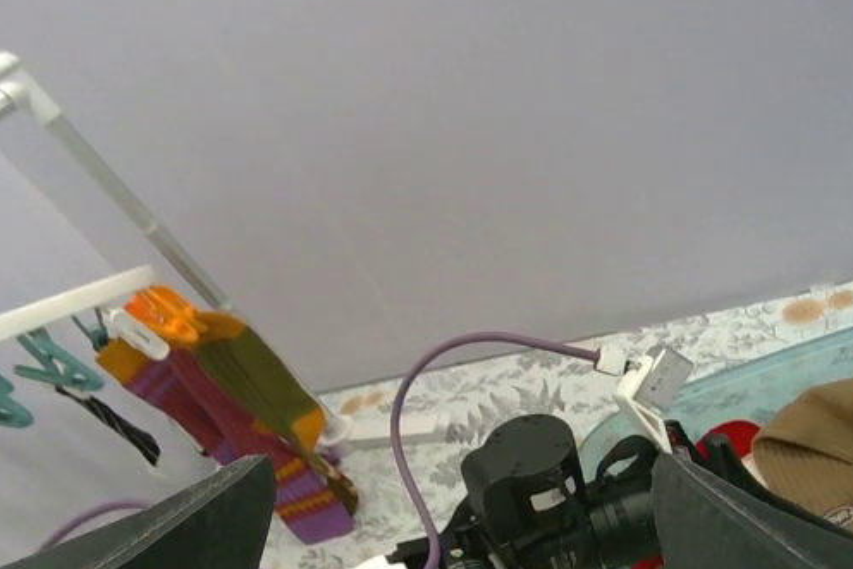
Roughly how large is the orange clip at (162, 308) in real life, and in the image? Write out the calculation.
Actual size ≈ 6.6 cm
Opposite edges: (138, 291), (199, 336)
Size in the image = √((199 - 138)² + (336 - 291)²) = 76 px
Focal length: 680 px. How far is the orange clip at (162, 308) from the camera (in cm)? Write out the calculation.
Distance from the camera = focal length × actual size / size in the image = 680 × 6.6 / 76 = 59.1 cm
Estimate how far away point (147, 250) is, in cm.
96.5
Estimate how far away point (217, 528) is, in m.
0.117
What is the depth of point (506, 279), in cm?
85.2
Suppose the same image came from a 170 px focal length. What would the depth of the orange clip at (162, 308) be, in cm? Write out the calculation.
Distance from the camera = focal length × actual size / size in the image = 170 × 6.6 / 76 = 14.8 cm
